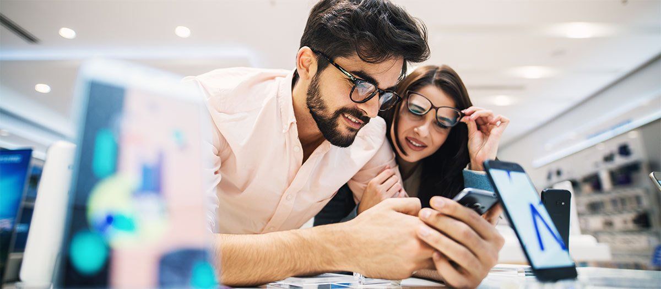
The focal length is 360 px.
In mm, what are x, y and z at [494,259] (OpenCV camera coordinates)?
(291, 204, 637)

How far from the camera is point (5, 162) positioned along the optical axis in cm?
59

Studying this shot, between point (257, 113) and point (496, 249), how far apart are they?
87 cm

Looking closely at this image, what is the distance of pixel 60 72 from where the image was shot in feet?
18.2

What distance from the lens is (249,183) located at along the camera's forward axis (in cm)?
129

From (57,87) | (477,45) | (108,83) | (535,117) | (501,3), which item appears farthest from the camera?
(535,117)

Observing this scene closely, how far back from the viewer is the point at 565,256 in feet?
2.24

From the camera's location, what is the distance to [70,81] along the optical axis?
579 centimetres

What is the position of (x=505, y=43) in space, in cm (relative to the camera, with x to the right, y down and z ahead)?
(231, -133, 472)

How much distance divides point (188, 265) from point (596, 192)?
8.13 meters

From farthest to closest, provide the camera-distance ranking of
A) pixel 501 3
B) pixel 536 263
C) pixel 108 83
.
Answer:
pixel 501 3 → pixel 536 263 → pixel 108 83

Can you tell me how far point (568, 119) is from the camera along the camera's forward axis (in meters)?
7.65

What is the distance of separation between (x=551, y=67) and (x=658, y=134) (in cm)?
183

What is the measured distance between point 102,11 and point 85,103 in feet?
15.8

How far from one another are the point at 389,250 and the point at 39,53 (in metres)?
6.39

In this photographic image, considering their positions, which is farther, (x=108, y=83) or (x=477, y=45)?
(x=477, y=45)

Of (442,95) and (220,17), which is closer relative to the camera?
(442,95)

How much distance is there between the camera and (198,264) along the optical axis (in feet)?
1.14

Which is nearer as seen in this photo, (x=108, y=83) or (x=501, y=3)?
(x=108, y=83)

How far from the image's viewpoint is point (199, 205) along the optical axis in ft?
1.19

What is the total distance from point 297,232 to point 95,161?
507mm

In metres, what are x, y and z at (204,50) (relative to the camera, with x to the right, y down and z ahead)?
(-1.77, -1.31, 5.02)

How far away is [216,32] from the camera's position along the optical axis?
180 inches
